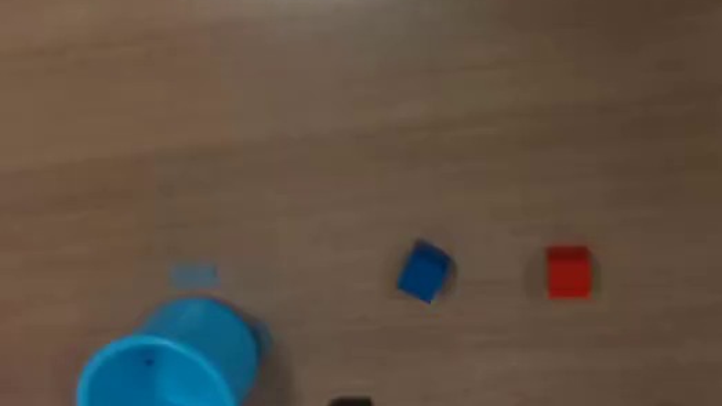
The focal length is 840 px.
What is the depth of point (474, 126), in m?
0.53
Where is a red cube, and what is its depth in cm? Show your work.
Position in the image: (566, 272)
Edges: (569, 245), (569, 298)
Size in pixels = 298 - 245 = 53 px
Actual size ≈ 3.5 cm
Distance from the camera = focal length · actual size / size in pixels = 840 · 3.5 / 53 = 55.5 cm
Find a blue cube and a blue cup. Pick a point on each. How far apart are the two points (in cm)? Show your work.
Blue cube: at (423, 269), depth ≈ 53.2 cm
Blue cup: at (160, 392), depth ≈ 58.1 cm
Gap in the image plane ≈ 20.1 cm
Depth gap = 58.1 - 53.2 = 4.9 cm
Total distance = √(gap in the image plane² + depth gap²) = √(20.1² + 4.9²) = 20.7 cm
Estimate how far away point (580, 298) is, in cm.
52.9
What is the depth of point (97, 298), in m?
0.58
